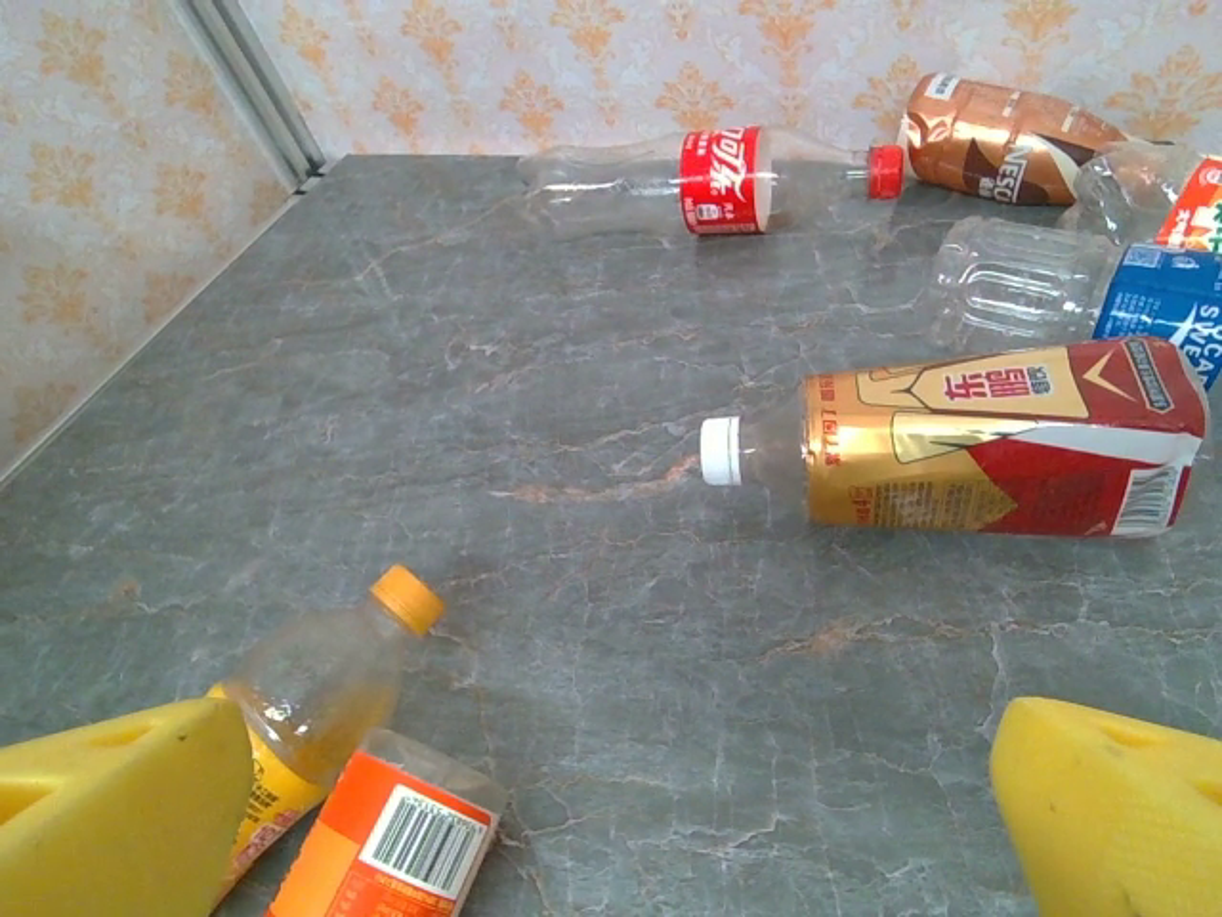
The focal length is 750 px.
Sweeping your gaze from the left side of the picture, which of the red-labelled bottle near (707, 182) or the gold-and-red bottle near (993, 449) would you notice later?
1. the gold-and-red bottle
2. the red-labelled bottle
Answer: 1
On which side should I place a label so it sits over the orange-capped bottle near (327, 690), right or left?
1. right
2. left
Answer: 2
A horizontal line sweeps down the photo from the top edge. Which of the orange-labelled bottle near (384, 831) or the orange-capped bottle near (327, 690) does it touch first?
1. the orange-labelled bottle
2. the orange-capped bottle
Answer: 2
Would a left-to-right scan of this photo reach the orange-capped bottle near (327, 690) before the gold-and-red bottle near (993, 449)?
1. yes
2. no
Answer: 1
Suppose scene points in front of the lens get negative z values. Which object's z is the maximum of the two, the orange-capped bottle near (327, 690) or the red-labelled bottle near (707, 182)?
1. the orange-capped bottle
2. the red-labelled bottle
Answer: 1
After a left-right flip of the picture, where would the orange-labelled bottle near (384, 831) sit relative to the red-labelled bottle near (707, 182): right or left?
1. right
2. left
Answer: 1
